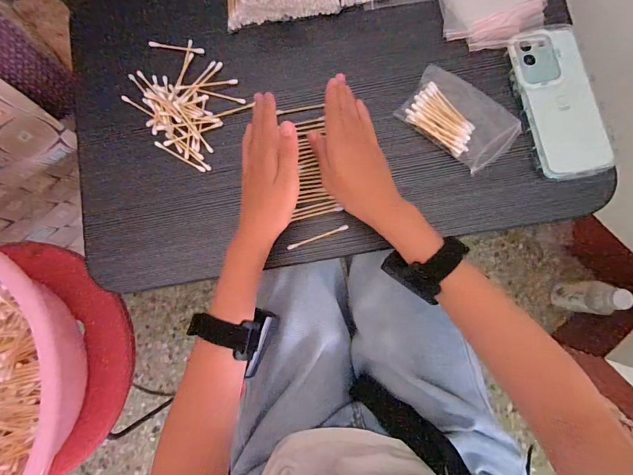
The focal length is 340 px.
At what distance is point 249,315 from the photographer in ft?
1.108

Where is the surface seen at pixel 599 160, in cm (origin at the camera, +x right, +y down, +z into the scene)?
(29.3, -8.0, 35.2)

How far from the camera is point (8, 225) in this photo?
59.7 cm

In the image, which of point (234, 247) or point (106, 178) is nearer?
point (234, 247)

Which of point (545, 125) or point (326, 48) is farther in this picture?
point (326, 48)

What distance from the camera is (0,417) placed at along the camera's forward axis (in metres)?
0.372

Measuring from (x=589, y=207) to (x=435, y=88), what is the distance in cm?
21.2

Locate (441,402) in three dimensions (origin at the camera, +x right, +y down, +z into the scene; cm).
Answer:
(14.4, 19.0, 39.0)

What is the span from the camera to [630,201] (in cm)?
61.2

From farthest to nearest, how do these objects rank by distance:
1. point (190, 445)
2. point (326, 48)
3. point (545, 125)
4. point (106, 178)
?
1. point (326, 48)
2. point (106, 178)
3. point (545, 125)
4. point (190, 445)

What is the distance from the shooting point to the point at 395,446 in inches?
14.57

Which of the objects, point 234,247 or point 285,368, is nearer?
point 234,247

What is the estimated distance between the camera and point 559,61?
36.6 cm

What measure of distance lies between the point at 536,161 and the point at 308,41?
31.5 centimetres

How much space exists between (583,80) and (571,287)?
52.3cm

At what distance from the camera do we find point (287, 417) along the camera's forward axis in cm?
39.9

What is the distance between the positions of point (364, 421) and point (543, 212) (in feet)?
1.033

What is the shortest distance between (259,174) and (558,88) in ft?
1.085

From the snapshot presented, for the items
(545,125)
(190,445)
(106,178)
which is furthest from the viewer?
(106,178)

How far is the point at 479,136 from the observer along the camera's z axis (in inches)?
14.61

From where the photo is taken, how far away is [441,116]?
370 mm

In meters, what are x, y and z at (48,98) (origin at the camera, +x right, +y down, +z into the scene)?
(-0.367, -0.191, 0.465)

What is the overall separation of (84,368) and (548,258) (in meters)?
0.937
